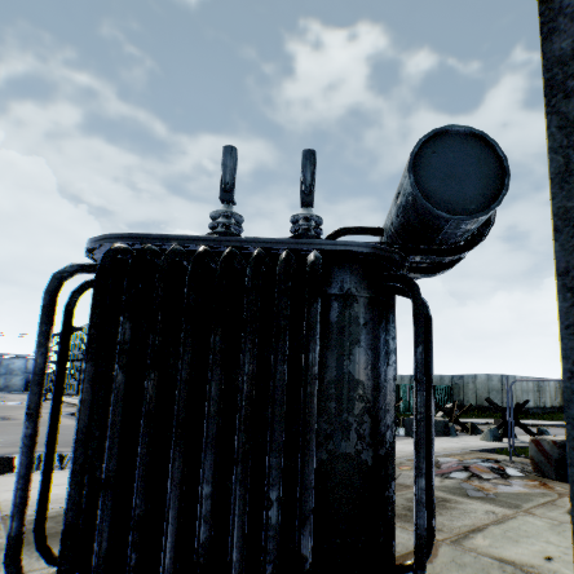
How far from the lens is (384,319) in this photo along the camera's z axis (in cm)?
344

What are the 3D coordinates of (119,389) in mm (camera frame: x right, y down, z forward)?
(-1045, 667, 2738)

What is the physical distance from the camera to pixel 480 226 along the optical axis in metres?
3.65

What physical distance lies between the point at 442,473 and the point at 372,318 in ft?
23.1

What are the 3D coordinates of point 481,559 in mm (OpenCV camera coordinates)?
(2127, 2971, 4070)

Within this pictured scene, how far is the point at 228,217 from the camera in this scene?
12.8 feet

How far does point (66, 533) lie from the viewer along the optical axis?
8.35 feet

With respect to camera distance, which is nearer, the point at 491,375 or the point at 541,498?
the point at 541,498

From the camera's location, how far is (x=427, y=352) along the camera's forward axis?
12.0ft

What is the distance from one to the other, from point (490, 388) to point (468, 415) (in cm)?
440

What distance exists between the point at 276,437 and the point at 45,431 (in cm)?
1853

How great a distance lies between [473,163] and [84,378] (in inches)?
126

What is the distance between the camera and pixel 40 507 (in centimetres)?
364

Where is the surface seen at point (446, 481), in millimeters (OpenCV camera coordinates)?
(3253, 3950, 7769)

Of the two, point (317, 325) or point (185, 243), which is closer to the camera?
point (317, 325)

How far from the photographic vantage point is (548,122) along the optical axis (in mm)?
1384

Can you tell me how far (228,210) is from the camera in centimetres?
383

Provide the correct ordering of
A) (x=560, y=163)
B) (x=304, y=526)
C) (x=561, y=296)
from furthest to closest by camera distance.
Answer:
(x=304, y=526) → (x=560, y=163) → (x=561, y=296)

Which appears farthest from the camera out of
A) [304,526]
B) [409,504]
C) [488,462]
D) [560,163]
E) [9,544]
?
[488,462]

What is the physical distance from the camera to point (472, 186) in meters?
3.16

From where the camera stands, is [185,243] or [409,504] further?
[409,504]

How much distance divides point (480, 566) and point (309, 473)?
9.51 ft

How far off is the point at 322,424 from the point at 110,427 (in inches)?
56.8
